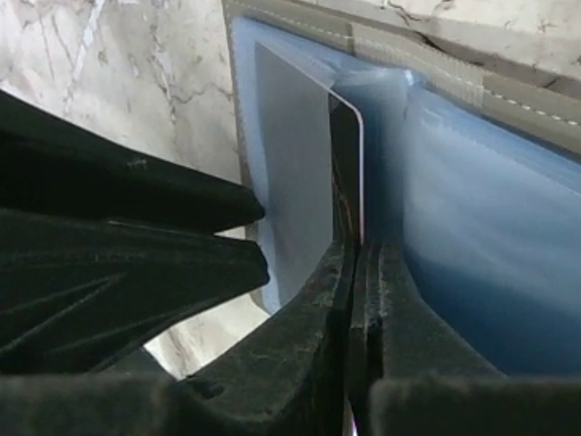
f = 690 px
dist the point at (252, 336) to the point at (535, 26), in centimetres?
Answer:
Around 7.3 cm
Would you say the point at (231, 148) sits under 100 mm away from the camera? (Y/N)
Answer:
N
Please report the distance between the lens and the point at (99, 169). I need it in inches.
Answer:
Around 7.3 in
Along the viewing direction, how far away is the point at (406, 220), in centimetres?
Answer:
Around 14.3 cm
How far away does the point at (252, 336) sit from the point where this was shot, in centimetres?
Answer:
Around 9.6 cm
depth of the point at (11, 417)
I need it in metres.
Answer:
Around 0.036 m
